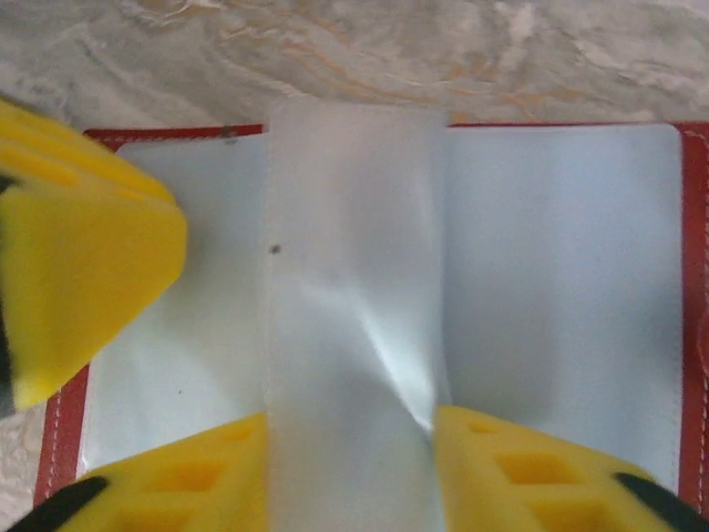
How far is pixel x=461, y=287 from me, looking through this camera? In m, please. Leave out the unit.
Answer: 0.100
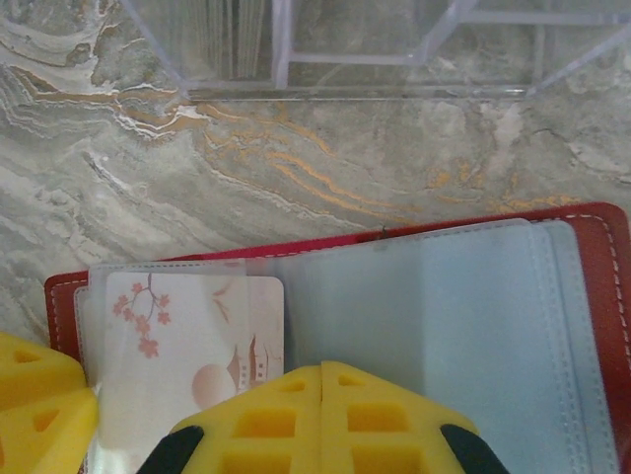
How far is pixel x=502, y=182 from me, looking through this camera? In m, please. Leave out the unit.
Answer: 0.090
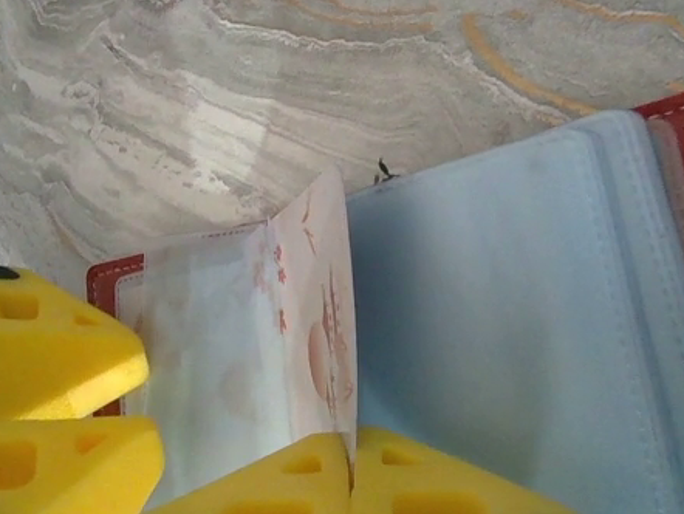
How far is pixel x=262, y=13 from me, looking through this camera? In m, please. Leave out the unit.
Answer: 0.142
